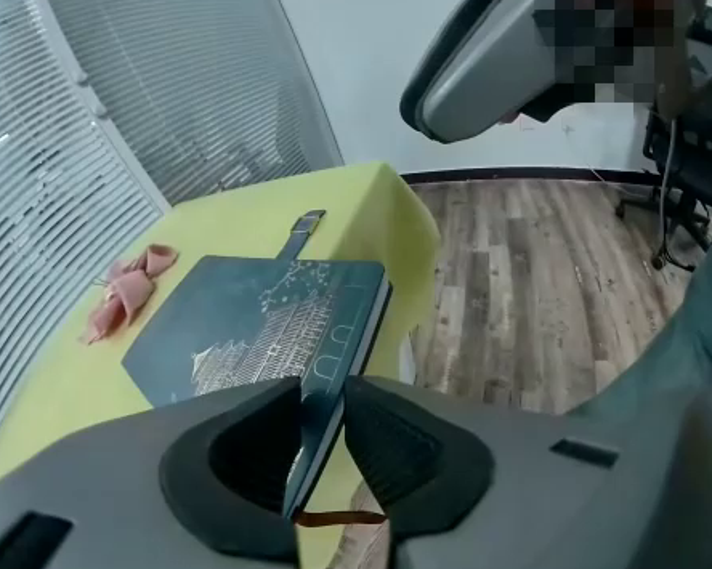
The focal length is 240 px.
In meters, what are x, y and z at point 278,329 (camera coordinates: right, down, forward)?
(-0.046, 0.027, 0.138)

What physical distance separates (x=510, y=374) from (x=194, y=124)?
4.318ft

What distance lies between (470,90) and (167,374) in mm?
227

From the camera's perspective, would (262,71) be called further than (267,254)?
Yes

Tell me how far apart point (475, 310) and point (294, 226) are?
914mm

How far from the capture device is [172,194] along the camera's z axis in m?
0.537

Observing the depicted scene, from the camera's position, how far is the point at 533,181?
1329 millimetres

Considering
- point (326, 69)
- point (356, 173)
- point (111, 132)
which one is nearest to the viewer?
point (356, 173)

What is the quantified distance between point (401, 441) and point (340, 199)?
0.768ft

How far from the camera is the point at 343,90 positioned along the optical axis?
110.6 centimetres

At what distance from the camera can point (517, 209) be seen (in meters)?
1.226

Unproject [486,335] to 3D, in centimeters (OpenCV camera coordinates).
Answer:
(48.8, 19.6, 86.8)

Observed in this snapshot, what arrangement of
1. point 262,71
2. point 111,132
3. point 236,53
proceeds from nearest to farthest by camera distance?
1. point 111,132
2. point 236,53
3. point 262,71

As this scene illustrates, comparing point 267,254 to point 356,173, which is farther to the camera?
point 356,173

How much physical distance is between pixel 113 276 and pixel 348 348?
0.444 meters

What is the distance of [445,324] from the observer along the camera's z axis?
0.945 m

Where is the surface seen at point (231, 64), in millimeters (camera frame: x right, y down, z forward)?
(-438, -815, 607)

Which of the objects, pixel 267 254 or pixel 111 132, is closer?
pixel 267 254

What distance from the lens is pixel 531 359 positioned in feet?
2.496

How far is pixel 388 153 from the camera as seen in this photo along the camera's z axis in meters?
1.393

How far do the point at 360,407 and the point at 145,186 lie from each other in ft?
2.309

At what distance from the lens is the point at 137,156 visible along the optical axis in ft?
1.383

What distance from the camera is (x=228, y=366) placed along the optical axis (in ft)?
0.424
